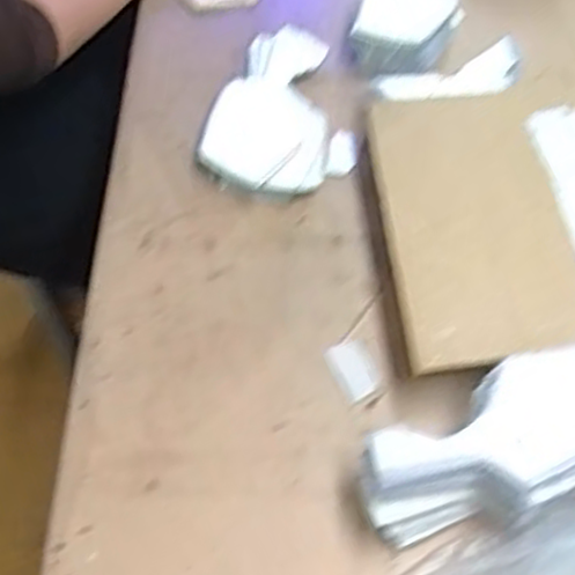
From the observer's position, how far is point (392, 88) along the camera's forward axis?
80.2cm

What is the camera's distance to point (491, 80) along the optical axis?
79.5 cm

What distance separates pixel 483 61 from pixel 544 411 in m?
0.366

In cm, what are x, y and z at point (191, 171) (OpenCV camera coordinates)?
(-8.7, -10.5, 78.2)

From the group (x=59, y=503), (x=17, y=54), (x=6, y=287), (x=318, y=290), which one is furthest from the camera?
(x=6, y=287)

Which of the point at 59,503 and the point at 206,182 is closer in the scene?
the point at 59,503

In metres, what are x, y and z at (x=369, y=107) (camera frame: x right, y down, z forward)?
(0.076, -0.167, 0.784)

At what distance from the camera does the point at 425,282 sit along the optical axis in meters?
0.696

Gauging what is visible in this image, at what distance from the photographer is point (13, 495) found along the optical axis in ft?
4.490

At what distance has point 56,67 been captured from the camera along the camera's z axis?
83.4 cm

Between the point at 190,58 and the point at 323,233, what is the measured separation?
0.230m

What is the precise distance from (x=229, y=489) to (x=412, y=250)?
0.795 ft

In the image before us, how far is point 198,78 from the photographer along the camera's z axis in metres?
0.824

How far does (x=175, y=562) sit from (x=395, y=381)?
0.215 meters

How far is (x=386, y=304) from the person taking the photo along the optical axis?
28.65 inches

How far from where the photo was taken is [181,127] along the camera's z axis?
31.73 inches

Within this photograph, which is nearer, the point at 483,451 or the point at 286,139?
the point at 483,451

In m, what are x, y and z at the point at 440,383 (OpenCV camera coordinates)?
(0.123, 0.077, 0.689)

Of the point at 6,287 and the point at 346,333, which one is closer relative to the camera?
the point at 346,333

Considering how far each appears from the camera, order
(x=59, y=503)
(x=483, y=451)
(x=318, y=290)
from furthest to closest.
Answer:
(x=318, y=290)
(x=59, y=503)
(x=483, y=451)

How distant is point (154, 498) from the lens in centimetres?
65.5

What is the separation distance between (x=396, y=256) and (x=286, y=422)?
166mm

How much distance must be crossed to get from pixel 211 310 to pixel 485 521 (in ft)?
0.906
